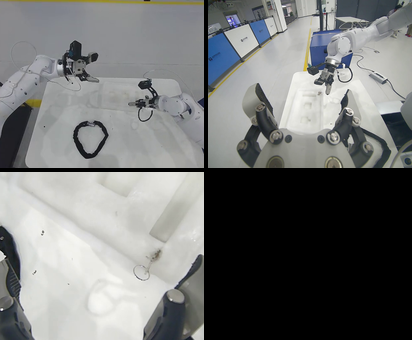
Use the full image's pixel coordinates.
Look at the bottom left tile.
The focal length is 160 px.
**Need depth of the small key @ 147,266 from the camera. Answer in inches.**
8.3 inches or so.

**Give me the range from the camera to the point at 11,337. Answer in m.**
0.066 meters.

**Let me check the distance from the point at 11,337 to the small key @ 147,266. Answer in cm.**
approx 17.7 centimeters

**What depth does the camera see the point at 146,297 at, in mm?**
246 millimeters from the camera.

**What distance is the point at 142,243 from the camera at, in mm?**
210 millimeters from the camera.

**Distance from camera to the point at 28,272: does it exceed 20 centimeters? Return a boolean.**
True

